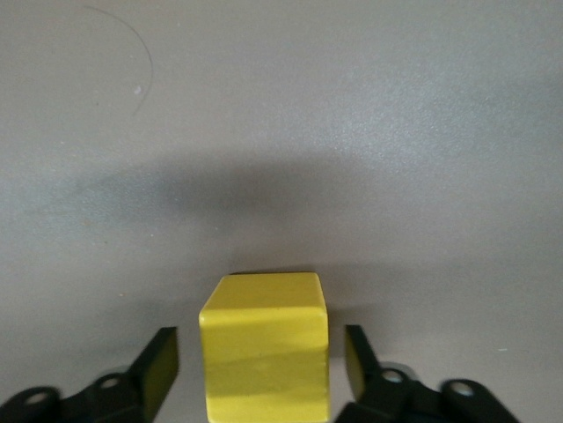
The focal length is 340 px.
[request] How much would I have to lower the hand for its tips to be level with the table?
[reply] 0.7 in.
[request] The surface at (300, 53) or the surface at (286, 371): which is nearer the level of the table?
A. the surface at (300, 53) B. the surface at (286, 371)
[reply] A. the surface at (300, 53)
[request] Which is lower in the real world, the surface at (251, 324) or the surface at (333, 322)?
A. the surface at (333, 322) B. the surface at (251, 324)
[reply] A. the surface at (333, 322)
